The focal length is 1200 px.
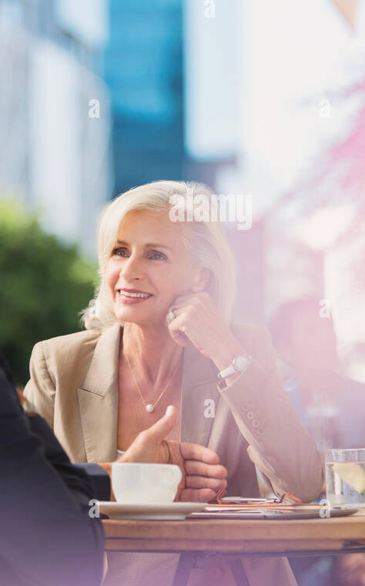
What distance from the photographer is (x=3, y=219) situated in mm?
28796

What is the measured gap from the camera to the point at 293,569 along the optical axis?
409 centimetres

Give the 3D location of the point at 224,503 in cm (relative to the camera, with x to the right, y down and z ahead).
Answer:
(8, 41, 235)

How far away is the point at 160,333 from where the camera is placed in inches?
108

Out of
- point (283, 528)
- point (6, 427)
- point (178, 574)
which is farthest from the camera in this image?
point (178, 574)

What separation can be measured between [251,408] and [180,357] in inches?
13.8

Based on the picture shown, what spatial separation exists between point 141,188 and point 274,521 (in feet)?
3.44

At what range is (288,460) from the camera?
2445 mm

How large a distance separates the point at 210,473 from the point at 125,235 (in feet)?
2.22

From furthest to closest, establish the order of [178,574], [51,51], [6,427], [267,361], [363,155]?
[51,51], [363,155], [267,361], [178,574], [6,427]

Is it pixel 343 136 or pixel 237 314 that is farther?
pixel 343 136

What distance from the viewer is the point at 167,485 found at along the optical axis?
206 centimetres

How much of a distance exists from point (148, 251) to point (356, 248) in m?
1.90

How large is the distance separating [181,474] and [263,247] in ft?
15.9

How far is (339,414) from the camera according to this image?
14.8ft

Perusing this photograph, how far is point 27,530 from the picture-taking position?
4.83 feet

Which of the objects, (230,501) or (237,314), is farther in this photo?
(237,314)

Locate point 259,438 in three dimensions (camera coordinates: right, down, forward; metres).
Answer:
(0.15, 0.29, 2.41)

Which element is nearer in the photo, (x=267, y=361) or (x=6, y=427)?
(x=6, y=427)

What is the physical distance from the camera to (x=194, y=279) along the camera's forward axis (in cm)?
278

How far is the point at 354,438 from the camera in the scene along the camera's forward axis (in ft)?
14.6

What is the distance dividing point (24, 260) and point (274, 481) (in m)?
26.6

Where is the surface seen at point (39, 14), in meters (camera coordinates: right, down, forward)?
(-7.86, -15.27, 65.40)
